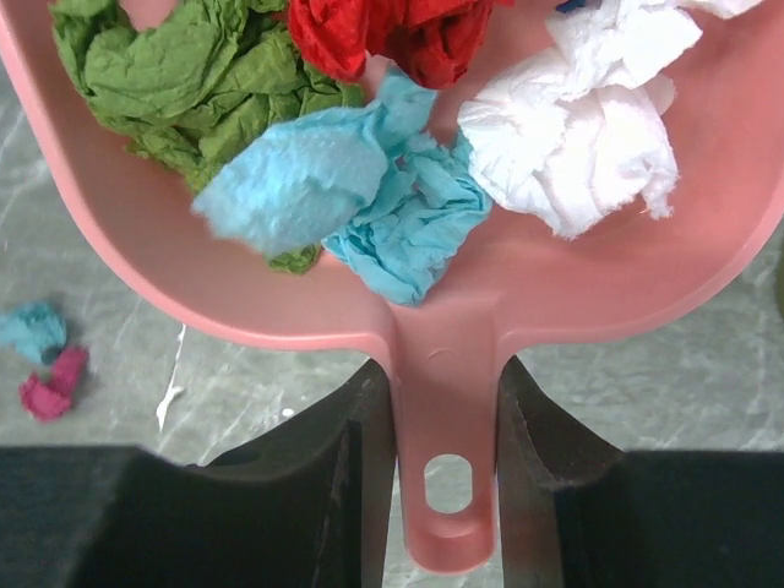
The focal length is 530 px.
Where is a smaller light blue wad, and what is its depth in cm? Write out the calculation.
Location: (31, 330)
Opposite edges: (22, 305), (40, 364)
Size in pixels = sqrt((40 - 22)^2 + (364 - 305)^2) = 62 px
Actual size: about 4.1 cm
Depth = focal length * actual size / size in pixels = 530 * 4.1 / 62 = 35.0 cm
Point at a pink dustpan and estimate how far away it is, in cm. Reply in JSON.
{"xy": [532, 290], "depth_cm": 12.6}
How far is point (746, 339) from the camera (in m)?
0.428
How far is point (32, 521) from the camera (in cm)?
3.1
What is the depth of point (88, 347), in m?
0.371
